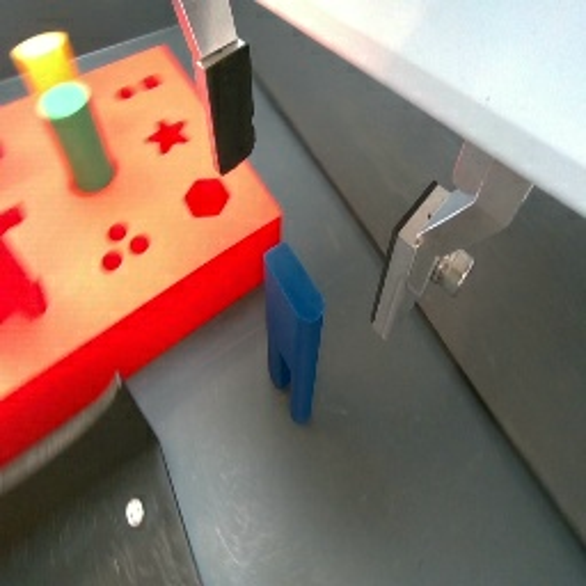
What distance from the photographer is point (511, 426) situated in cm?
23.8

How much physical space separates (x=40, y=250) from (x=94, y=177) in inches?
2.20

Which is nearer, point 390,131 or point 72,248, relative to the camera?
point 72,248

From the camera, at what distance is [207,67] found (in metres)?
0.122

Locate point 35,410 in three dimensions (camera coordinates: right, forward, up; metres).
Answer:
(-0.158, 0.223, -0.056)

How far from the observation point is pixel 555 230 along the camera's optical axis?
229 millimetres

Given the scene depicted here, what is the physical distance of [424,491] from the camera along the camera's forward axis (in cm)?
23.1

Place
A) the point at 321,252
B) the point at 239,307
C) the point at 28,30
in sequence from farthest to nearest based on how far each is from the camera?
the point at 28,30
the point at 321,252
the point at 239,307

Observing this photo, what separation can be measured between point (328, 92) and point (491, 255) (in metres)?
0.197

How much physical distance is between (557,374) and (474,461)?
6.6cm

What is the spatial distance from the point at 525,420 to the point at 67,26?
566 millimetres

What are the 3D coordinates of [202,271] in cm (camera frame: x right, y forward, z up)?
(-5.8, 24.9, 1.1)

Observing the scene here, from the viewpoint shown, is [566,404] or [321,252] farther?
[321,252]

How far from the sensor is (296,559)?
8.36 inches

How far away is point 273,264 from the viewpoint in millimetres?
182

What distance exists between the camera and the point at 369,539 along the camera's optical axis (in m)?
0.218

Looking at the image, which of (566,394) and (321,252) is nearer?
(566,394)

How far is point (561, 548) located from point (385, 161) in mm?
239

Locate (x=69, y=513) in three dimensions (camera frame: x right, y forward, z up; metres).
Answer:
(-0.131, 0.214, -0.101)

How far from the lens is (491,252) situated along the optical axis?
0.253 meters

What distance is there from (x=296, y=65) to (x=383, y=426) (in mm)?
297

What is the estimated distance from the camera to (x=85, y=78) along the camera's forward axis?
34.5 cm

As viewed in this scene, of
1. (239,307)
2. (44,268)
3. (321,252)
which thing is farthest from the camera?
(321,252)
